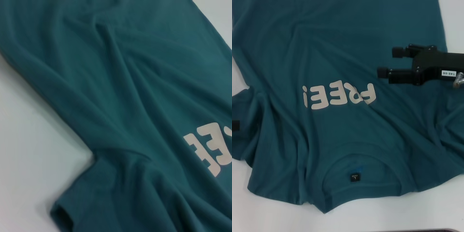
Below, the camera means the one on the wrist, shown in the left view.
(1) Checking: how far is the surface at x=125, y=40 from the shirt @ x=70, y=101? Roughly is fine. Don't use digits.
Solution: one hundred sixty-four millimetres
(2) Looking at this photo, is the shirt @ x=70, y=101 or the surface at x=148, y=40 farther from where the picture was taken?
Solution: the surface at x=148, y=40
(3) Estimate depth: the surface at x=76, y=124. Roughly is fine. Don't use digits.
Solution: two hundred fifty-four millimetres
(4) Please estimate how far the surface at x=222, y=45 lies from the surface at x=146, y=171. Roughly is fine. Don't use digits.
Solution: four hundred twenty-eight millimetres
